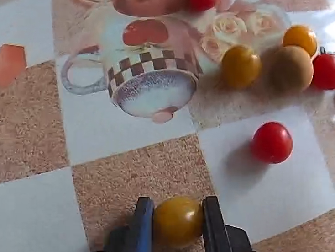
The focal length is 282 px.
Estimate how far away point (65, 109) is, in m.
0.140
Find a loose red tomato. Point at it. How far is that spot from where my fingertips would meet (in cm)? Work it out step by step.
Where the fingertips would meet: at (177, 206), depth: about 13.1 cm
Loose red tomato: at (272, 141), depth: about 12.7 cm
Ahead = object depth - fingertip depth = 12.7 - 13.1 = -0.4 cm
Right of the fingertips: about 4.4 cm
Down from the fingertips: about -3.1 cm
Straight-line distance = sqrt(ahead^2 + right^2 + down^2) = sqrt((-0.4)^2 + 4.4^2 + (-3.1)^2) = 5.4 cm
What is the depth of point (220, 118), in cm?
14.5
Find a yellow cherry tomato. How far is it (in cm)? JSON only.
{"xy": [178, 221], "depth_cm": 11.0}
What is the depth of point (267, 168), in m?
0.139
